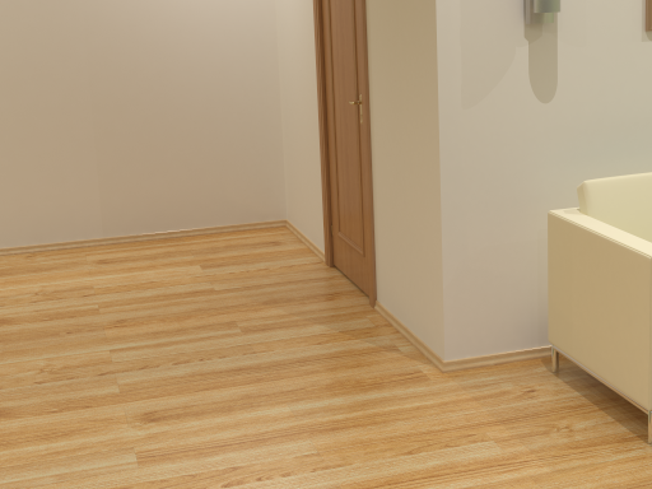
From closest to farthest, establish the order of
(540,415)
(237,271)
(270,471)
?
1. (270,471)
2. (540,415)
3. (237,271)

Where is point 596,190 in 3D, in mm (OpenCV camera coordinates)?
(1154, -230, 4739)

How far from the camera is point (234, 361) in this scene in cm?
541

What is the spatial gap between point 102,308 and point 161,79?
197 cm

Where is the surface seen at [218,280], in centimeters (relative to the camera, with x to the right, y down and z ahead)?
(-63, 21, 680)

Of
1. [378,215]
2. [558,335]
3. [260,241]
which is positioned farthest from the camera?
[260,241]

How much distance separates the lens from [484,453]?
13.9ft

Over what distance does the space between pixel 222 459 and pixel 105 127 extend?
12.5 ft

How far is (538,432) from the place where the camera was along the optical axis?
4.41m

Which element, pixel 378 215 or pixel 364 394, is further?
pixel 378 215

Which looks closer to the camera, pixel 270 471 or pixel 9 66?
pixel 270 471

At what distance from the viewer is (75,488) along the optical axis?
4.18 metres

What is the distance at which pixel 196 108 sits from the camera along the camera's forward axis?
777 centimetres

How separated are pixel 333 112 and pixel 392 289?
4.31ft

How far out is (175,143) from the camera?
779 cm

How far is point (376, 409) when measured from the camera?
4731 mm

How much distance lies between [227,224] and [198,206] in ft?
0.80

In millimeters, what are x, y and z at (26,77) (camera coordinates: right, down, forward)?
(-1931, -1086, 7450)

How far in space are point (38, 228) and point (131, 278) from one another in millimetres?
1087

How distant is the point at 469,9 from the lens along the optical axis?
476 centimetres

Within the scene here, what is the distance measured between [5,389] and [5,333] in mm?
856

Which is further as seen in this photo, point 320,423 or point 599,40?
point 599,40

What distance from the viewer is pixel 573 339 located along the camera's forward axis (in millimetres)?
4743
